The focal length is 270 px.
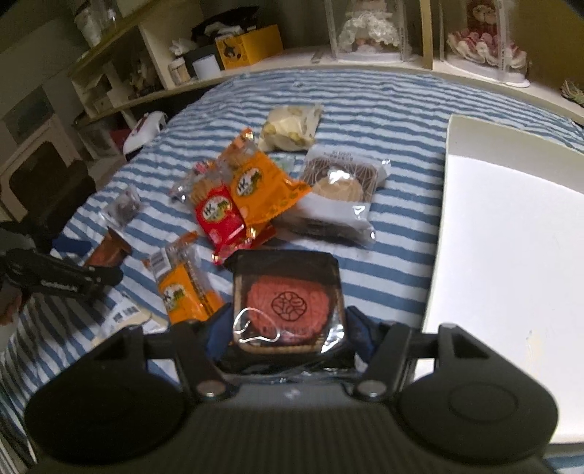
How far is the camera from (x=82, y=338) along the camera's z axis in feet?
0.67

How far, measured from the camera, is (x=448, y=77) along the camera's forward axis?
34.6cm

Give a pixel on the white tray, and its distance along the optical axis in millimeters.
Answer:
(511, 237), 184 millimeters

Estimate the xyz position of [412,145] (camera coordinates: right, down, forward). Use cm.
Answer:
(13.6, -11.6, 27.2)

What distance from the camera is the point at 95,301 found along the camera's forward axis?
0.756 ft

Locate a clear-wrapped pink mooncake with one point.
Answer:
[288,302]

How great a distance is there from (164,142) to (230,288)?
0.30 meters

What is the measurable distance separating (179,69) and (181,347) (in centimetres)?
82.1

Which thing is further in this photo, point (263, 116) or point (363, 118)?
point (263, 116)

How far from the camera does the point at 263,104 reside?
15.06 inches

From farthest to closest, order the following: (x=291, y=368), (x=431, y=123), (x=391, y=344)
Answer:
(x=431, y=123)
(x=291, y=368)
(x=391, y=344)

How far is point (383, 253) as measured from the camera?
21.4cm

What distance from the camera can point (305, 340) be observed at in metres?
0.12

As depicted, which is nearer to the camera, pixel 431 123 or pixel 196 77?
pixel 431 123

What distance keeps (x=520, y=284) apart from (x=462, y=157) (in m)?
0.16

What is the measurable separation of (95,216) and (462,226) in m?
0.43

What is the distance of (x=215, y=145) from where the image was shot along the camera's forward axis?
0.34 metres

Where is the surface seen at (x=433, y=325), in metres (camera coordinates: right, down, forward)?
(0.099, 0.054, 0.167)

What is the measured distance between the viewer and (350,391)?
58 mm
